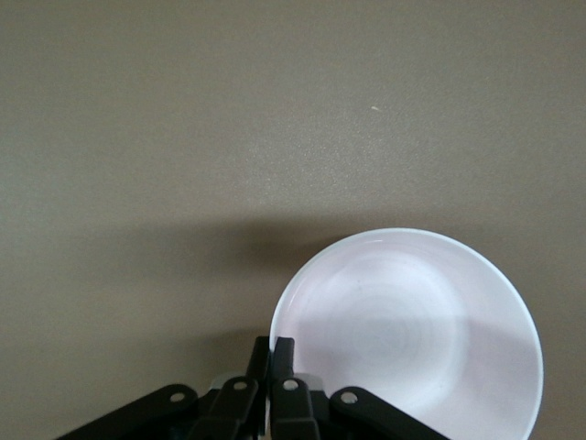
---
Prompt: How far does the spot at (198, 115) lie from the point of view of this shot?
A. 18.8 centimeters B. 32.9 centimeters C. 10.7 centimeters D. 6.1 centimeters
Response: A.

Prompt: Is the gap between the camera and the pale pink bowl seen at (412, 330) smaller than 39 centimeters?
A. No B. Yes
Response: B.

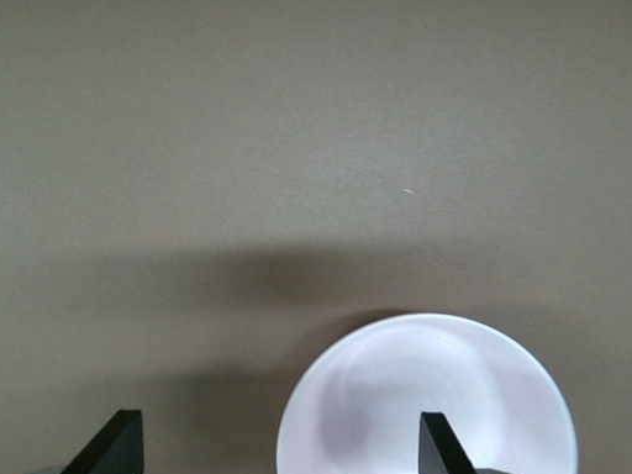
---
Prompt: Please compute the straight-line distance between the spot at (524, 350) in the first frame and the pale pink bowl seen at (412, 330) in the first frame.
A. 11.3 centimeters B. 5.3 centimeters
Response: B.

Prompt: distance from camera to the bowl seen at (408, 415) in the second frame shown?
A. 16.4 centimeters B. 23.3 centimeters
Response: B.

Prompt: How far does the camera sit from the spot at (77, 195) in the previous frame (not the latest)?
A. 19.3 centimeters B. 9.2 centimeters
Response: A.

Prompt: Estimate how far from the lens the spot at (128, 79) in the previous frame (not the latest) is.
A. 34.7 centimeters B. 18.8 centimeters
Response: B.

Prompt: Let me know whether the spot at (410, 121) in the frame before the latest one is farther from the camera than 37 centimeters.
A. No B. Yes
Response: A.

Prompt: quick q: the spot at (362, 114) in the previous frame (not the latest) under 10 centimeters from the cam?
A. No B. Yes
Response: A.

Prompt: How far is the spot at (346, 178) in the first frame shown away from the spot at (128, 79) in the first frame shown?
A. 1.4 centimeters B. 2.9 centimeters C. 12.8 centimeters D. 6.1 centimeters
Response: C.

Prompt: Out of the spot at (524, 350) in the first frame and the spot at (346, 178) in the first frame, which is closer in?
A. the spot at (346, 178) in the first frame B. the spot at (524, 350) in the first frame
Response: B.

